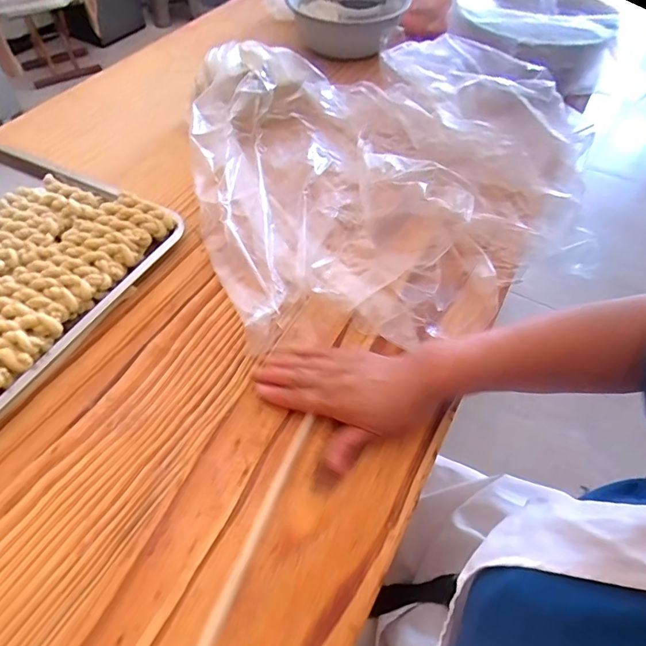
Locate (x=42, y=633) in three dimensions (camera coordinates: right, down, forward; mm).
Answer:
(-199, 220, 325)

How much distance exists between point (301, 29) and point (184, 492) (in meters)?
0.67

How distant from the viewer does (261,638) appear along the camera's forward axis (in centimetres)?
32.0

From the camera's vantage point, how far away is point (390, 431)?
384 millimetres

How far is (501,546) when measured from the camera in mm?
275

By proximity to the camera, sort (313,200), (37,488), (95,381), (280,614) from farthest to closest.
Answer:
(313,200)
(95,381)
(37,488)
(280,614)

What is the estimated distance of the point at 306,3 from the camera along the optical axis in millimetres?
750

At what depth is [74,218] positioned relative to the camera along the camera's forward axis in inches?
20.93

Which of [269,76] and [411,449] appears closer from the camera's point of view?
[411,449]

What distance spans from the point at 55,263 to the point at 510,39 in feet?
1.71

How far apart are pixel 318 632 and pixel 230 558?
8.3 cm

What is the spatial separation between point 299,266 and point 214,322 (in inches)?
4.22

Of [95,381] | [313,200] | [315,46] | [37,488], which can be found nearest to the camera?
[37,488]

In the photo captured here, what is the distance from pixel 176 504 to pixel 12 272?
307 millimetres

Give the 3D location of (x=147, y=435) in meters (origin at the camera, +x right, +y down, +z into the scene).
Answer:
(-0.156, 0.100, 0.409)

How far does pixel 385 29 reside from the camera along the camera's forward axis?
0.62 meters

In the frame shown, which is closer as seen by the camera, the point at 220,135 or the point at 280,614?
the point at 280,614

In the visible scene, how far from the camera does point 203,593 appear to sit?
1.111ft

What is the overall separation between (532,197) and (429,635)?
1.397 ft

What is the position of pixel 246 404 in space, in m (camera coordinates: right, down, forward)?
(-0.071, 0.077, 0.429)

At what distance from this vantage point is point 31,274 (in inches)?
18.76

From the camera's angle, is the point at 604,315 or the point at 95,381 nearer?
the point at 604,315

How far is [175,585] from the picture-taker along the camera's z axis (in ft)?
1.12
